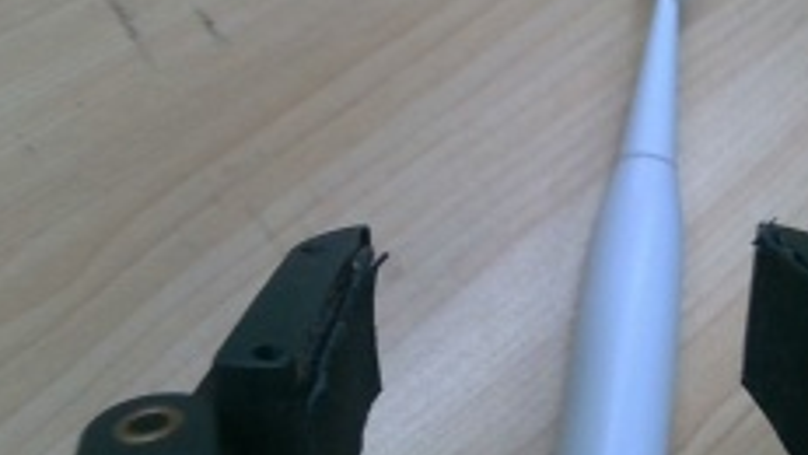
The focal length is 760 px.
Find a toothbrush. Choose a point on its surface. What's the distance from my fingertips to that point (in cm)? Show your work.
Where the fingertips would meet: at (551, 281), depth ≈ 11.2 cm
Toothbrush: at (624, 344), depth ≈ 17.4 cm
Ahead = object depth − fingertip depth = 17.4 − 11.2 = 6.2 cm
Right of the fingertips ≈ 2.3 cm
Down from the fingertips ≈ 1.8 cm
Straight-line distance = √(ahead² + right² + down²) = √(6.2² + 2.3² + 1.8²) = 6.9 cm
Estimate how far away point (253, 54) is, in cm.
22.6
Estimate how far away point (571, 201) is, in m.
0.206
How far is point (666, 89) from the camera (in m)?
0.205
